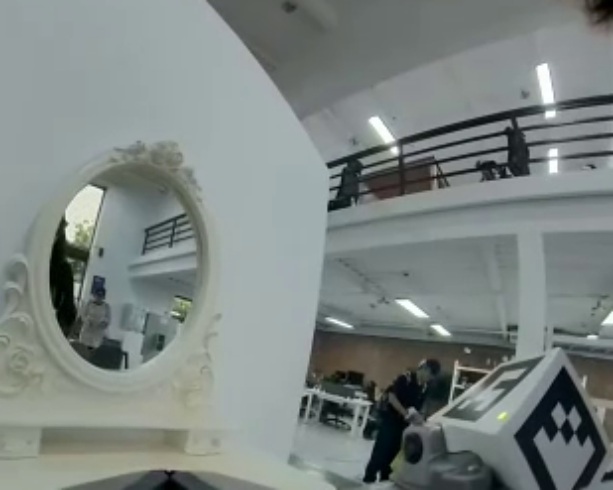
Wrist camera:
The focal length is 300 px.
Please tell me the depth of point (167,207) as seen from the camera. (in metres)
0.855 metres
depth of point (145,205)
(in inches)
31.3 inches
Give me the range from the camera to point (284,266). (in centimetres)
125.6 centimetres
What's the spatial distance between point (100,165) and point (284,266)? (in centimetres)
80.1 centimetres
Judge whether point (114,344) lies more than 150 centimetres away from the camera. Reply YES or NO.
NO
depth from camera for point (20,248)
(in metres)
0.490 metres
